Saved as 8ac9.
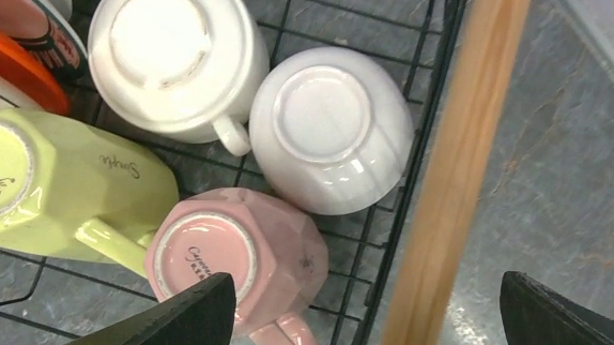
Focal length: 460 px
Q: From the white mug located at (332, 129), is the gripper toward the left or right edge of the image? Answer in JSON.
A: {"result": "right"}
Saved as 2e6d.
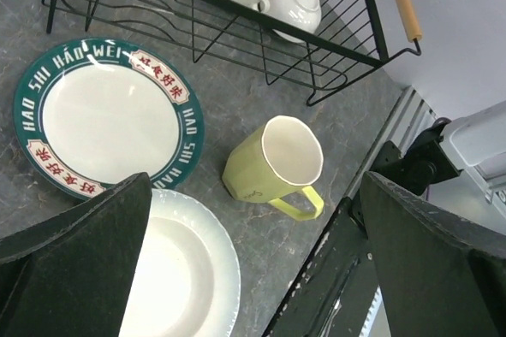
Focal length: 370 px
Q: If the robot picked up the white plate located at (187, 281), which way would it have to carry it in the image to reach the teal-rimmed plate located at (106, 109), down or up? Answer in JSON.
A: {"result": "up"}
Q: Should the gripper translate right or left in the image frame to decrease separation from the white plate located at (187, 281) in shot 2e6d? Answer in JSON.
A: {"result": "left"}
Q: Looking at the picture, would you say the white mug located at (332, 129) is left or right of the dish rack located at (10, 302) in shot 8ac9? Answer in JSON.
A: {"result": "right"}
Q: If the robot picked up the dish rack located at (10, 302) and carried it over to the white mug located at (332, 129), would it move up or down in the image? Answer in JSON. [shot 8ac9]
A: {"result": "up"}
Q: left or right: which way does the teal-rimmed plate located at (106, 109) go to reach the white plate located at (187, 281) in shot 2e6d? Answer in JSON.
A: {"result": "right"}
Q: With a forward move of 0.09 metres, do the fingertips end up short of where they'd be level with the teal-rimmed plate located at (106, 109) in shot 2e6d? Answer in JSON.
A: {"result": true}
